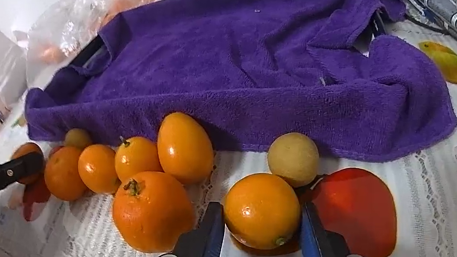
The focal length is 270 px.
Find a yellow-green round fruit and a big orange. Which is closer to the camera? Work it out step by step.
Yellow-green round fruit: pixel (294, 156), depth ~ 12.7 cm
Big orange: pixel (262, 208), depth ~ 10.5 cm
Comparison: 10.5 < 12.7
Answer: big orange
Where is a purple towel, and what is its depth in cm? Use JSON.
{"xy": [262, 61], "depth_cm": 20.5}
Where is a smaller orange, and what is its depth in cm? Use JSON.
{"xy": [96, 160], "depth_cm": 14.7}
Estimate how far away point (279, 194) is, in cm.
10.9
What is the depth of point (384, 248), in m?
0.11
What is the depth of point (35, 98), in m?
0.21
